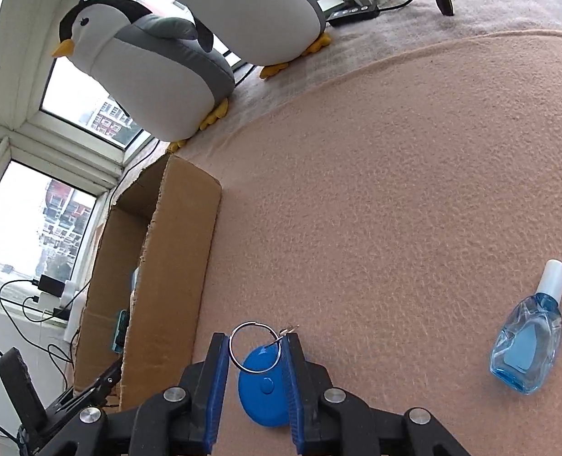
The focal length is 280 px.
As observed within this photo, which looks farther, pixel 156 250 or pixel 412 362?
pixel 156 250

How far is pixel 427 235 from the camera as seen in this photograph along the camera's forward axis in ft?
0.440

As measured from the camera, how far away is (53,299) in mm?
478

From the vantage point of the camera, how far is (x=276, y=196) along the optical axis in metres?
0.220

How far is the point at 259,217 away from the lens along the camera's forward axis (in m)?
0.224

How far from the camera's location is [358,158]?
0.605 ft

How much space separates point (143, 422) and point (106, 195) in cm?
78.4

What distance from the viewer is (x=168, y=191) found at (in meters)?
0.215

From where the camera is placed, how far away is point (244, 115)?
1.061ft

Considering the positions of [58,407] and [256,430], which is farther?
[58,407]

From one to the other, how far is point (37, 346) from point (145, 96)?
1.760 feet

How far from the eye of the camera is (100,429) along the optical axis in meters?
0.047

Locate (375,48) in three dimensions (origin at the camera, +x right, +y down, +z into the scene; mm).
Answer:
(95, -178, 223)

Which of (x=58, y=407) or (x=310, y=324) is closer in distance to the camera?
(x=310, y=324)

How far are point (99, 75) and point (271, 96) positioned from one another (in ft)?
0.848

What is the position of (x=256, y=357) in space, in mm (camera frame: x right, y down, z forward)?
(-12, 66, 133)

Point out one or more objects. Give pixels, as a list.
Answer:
- shiny metal key ring (255, 345)
- glossy clear plastic bottle (528, 349)

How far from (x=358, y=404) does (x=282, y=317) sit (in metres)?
0.106
